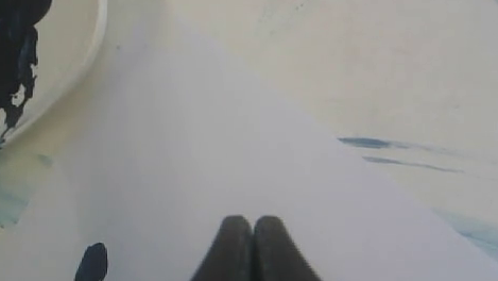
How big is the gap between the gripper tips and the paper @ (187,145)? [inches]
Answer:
5.1 in
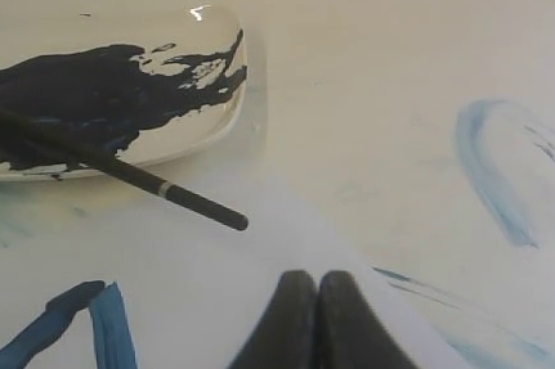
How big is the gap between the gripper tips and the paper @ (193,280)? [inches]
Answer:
8.5 in
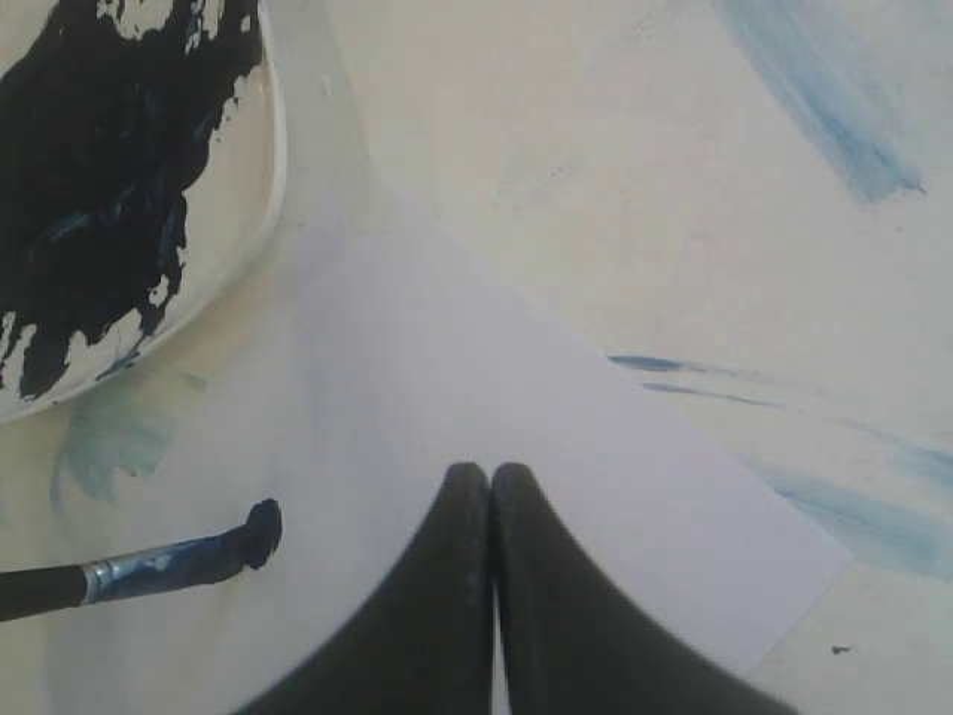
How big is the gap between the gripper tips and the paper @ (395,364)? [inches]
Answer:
5.1 in
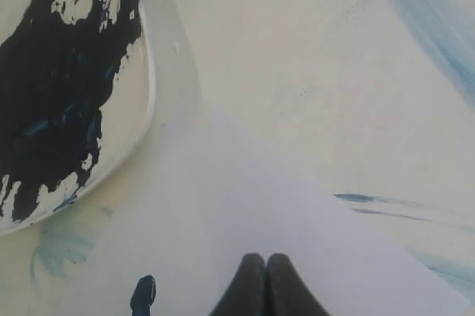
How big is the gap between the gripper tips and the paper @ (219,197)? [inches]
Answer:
5.0 in
